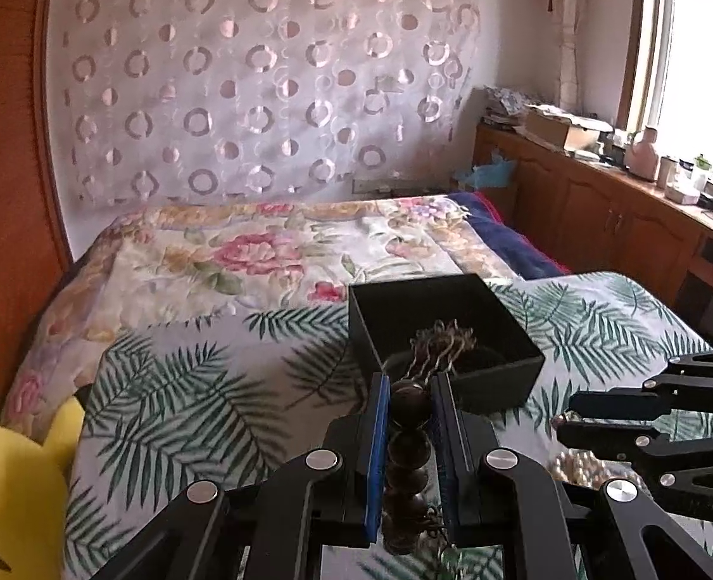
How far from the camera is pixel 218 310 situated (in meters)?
0.859

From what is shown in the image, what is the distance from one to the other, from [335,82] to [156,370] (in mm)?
1890

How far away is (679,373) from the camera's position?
0.536 feet

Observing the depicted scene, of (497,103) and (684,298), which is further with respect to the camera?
(497,103)

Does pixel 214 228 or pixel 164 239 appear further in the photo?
pixel 214 228

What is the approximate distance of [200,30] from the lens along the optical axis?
4.894 feet

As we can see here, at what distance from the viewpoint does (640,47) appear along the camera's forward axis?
1.287 meters

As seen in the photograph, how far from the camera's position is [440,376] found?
0.115 m

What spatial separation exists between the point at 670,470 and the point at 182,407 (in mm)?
330

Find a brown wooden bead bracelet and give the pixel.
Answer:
(409, 449)

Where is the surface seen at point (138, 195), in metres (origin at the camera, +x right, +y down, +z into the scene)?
(-1.191, -0.495, 1.829)

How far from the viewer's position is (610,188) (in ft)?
4.316

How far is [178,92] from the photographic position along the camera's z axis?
1.628 m

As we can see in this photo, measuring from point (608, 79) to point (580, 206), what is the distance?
0.840 metres

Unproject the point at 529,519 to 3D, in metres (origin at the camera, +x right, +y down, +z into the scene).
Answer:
(0.029, 0.041, 0.055)

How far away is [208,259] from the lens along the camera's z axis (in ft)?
3.511

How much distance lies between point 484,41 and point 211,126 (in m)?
1.600

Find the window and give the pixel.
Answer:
[712, 57]
